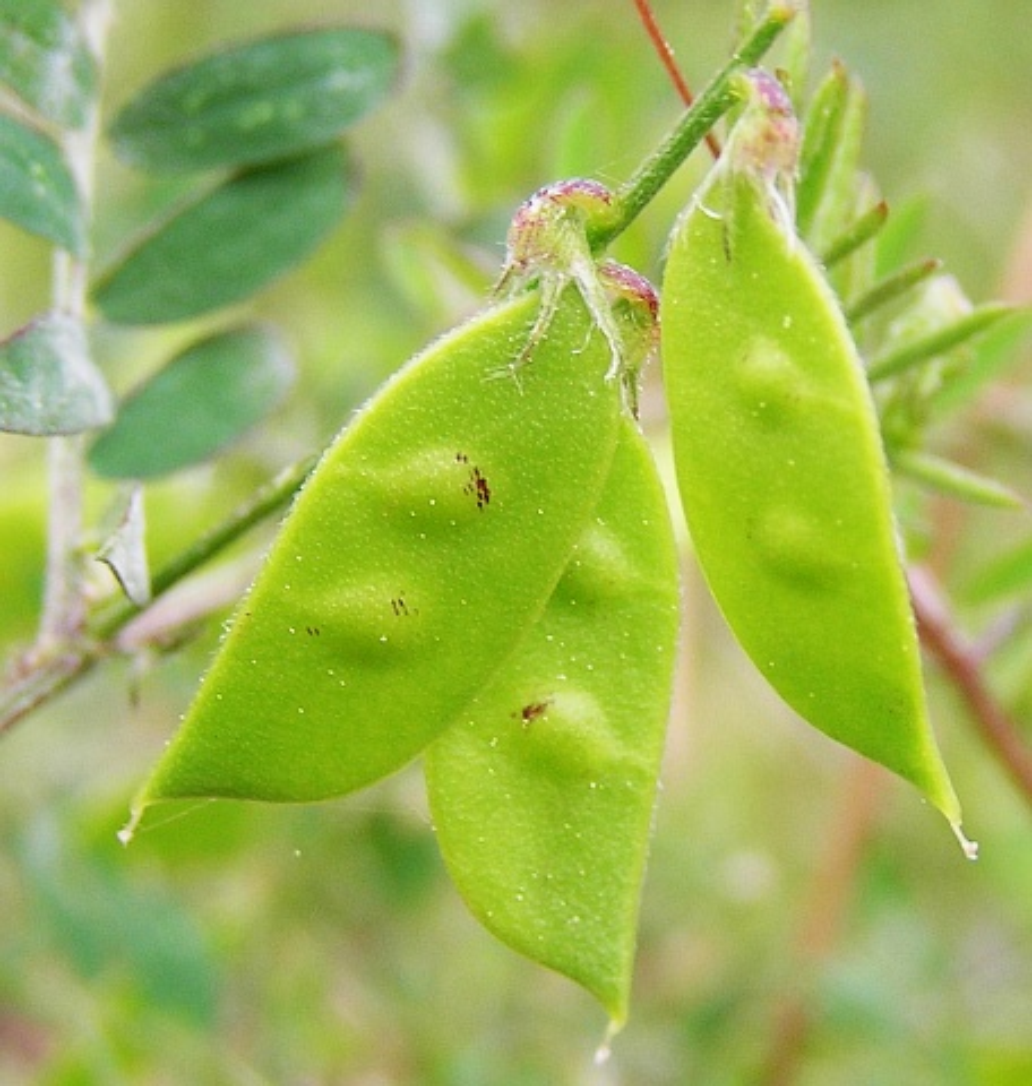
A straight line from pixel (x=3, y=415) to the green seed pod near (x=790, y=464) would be 3 cm long.
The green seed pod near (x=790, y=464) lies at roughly 8 cm from the camera.
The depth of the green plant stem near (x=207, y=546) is 10 cm.
